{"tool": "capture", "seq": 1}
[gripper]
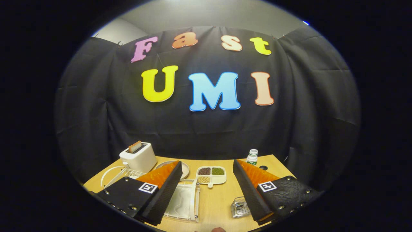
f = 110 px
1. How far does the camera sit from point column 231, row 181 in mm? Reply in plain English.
Depth: 426 mm.
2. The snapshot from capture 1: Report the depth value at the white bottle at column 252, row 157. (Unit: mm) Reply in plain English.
About 390 mm.
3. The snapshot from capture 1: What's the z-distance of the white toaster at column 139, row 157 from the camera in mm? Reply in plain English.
Close to 411 mm.
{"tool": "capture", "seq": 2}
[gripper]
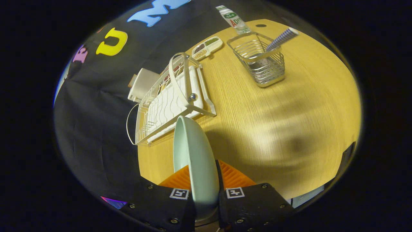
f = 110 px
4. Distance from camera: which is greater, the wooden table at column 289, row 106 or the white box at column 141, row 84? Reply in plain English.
I'd go with the white box.
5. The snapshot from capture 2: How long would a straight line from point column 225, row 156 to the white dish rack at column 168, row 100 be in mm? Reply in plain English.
Around 333 mm, point to point.
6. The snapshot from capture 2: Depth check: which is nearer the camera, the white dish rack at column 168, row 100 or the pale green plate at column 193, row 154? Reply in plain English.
The pale green plate is nearer the lens.
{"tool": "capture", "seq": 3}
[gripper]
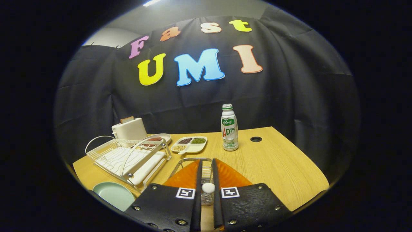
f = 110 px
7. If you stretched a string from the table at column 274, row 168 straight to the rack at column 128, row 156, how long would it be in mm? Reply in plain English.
Roughly 529 mm.
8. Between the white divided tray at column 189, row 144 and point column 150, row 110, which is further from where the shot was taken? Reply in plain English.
Point column 150, row 110, it's more distant.
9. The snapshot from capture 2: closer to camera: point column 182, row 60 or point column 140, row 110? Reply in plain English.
The closer one is point column 182, row 60.
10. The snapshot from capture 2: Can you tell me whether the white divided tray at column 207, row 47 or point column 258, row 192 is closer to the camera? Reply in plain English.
It's point column 258, row 192.
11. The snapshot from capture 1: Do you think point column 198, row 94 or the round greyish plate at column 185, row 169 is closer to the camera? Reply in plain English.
Closer: the round greyish plate at column 185, row 169
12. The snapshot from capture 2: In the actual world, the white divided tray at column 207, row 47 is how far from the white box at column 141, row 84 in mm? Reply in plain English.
Looks like 379 mm.
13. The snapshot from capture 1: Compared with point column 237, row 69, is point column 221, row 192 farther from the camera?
No
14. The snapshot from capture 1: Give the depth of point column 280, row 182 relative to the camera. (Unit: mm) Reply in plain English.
62 mm.
